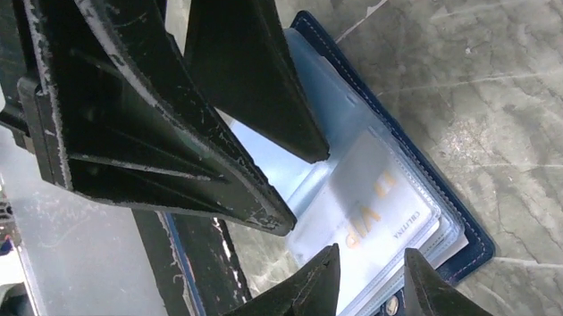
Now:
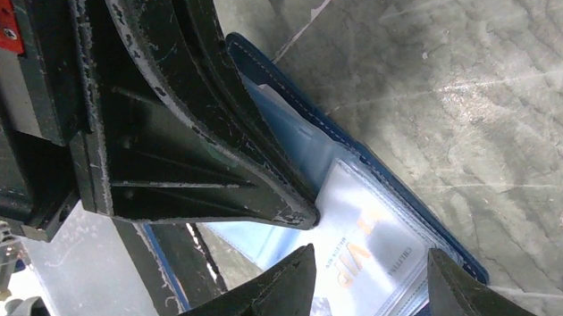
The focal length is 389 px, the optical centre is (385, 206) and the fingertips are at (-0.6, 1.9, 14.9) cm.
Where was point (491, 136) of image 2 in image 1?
[521, 121]
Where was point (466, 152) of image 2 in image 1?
[497, 135]
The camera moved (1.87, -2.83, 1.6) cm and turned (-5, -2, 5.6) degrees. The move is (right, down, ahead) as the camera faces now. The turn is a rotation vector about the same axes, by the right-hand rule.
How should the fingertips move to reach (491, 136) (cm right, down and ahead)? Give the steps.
Same point in image 1: (521, 121)
Lens distortion: small
Without the rotation = (521, 121) rotated by (5, 2, -5.6) degrees = (529, 69)
Disparity in y = 69 − 136 = -67 px
Pixels from centre = 69 − 206 = -137 px
Depth = (focal length × move down − pixels from centre × move ahead) / disparity = (389 × (-2.83) − (-137) × 1.6) / (-67) = (-1100.87 − (-219.2)) / (-67) = -881.67 / (-67) = 13.2 cm
Right of the camera = (x − centre x) × depth / focal length = (491 − 385) × 13.2 / 389 = 3.6 cm
Down from the camera = (y − centre y) × depth / focal length = (136 − 206) × 13.2 / 389 = -2.4 cm
Offset = (right, down, depth) − fingertips = (3.6, -2.4, 13.2) − (-0.6, 1.9, 14.9) = (4.2, -4.3, -1.7) cm
Is that point where the fingertips would close? no
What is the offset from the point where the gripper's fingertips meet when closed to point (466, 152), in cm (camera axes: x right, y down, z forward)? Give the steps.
Same point in image 1: (497, 135)
Lens distortion: small
Without the rotation = (497, 135) rotated by (5, 2, -5.6) degrees = (505, 87)
Disparity in y = 87 − 152 = -65 px
Pixels from centre = 87 − 206 = -119 px
Depth = (focal length × move down − pixels from centre × move ahead) / disparity = (389 × (-2.83) − (-119) × 1.6) / (-65) = (-1100.87 − (-190.4)) / (-65) = -910.47 / (-65) = 14.0 cm
Right of the camera = (x − centre x) × depth / focal length = (466 − 385) × 14.0 / 389 = 2.9 cm
Down from the camera = (y − centre y) × depth / focal length = (152 − 206) × 14.0 / 389 = -1.9 cm
Offset = (right, down, depth) − fingertips = (2.9, -1.9, 14.0) − (-0.6, 1.9, 14.9) = (3.5, -3.8, -0.9) cm
Is that point where the fingertips would close? no
